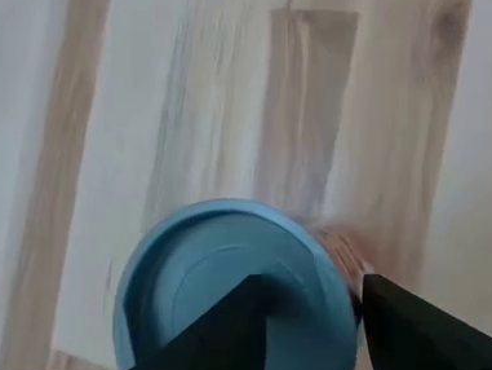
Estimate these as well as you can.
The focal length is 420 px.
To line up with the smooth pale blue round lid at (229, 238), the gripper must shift left.
